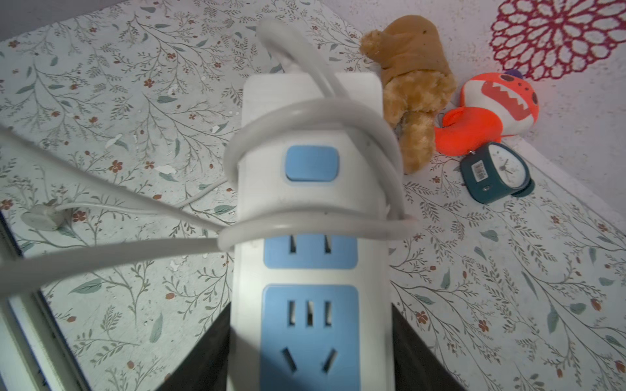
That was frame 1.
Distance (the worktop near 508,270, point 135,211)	574 mm
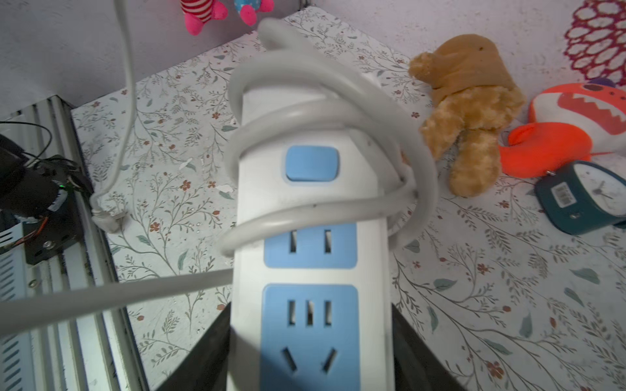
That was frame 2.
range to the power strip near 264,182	79 mm
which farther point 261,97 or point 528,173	point 528,173
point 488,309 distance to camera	279 mm
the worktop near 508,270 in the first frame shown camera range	349 mm
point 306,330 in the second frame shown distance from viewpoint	70 mm
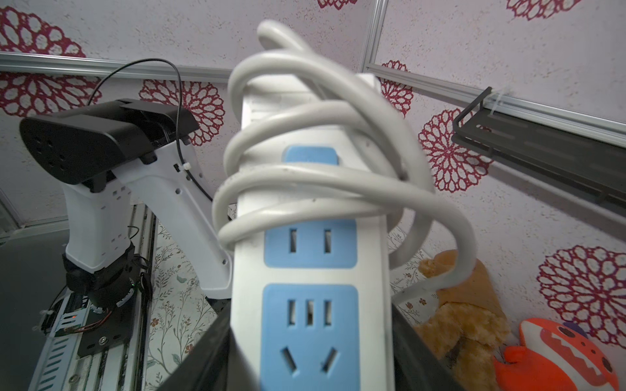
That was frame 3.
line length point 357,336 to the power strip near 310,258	27 mm
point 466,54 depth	530 mm
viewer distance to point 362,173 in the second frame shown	78 mm
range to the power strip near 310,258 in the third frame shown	76 mm
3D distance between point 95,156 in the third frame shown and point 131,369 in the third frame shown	360 mm
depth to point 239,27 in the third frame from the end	498 mm
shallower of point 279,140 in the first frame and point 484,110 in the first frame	point 279,140 in the first frame
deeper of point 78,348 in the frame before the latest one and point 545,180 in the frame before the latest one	point 545,180 in the frame before the latest one
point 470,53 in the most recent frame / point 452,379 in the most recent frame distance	676 mm
